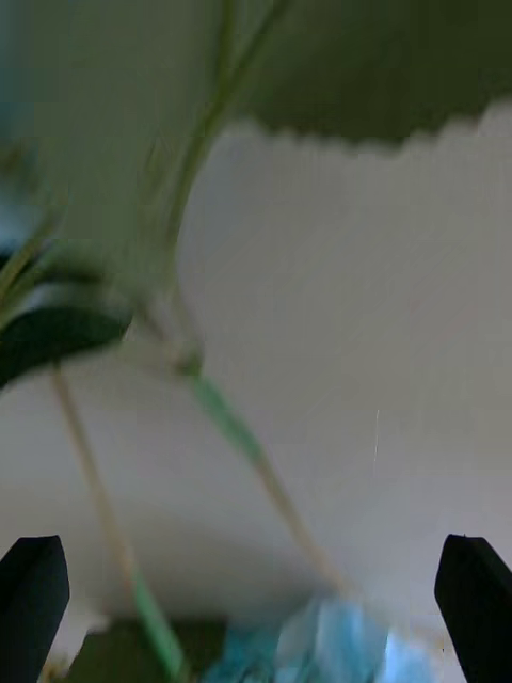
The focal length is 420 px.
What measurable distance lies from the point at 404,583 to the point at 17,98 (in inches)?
7.91

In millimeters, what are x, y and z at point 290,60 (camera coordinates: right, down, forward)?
(7, -57, 84)

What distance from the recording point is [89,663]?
222 millimetres

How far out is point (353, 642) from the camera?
154mm

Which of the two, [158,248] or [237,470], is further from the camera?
[237,470]

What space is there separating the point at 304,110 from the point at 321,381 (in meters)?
0.070

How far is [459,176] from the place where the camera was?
87 mm

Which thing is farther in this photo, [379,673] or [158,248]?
[379,673]

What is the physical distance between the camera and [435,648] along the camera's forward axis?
0.177 metres

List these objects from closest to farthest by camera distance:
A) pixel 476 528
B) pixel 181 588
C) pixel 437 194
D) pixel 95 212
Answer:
pixel 437 194 < pixel 95 212 < pixel 476 528 < pixel 181 588

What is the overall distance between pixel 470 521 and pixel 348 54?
0.137m

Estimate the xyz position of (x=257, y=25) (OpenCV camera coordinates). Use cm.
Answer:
(0.1, -6.3, 8.2)

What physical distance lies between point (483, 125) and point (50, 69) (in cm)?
9.6

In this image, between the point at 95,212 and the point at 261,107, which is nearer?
the point at 261,107

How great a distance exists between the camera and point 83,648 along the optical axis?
0.234 m

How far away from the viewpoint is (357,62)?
0.081 meters

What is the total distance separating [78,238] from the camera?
4.64 inches

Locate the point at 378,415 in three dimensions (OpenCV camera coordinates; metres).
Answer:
(0.037, 0.022, 0.123)

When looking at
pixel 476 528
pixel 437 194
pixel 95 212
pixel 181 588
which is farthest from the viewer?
pixel 181 588

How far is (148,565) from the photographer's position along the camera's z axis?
20.5 centimetres

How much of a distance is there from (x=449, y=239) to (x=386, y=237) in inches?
0.54

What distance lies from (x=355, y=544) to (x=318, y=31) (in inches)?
6.21

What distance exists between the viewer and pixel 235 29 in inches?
3.29
